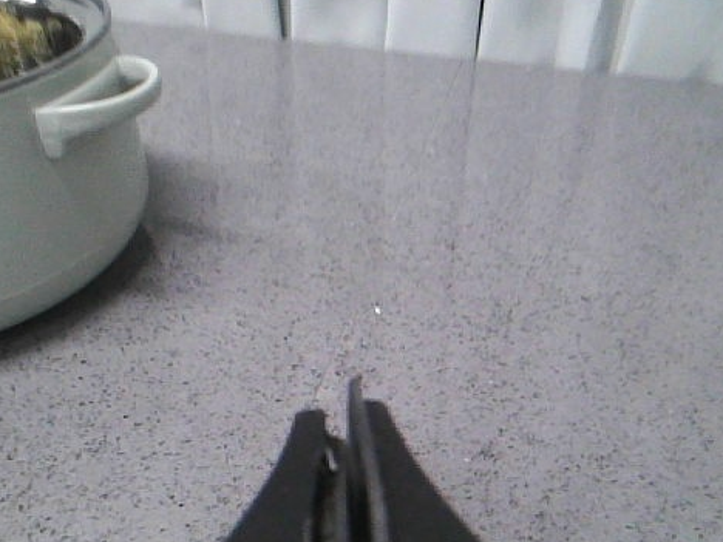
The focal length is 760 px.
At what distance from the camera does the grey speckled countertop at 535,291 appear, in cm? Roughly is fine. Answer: 44
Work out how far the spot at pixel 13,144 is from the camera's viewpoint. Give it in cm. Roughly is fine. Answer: 33
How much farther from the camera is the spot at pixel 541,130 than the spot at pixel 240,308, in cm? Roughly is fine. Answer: 19
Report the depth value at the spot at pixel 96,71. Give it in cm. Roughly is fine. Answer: 36
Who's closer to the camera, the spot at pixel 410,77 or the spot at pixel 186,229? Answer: spot at pixel 186,229
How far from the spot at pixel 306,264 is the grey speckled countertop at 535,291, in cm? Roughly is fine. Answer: 13
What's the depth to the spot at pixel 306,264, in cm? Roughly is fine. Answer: 46
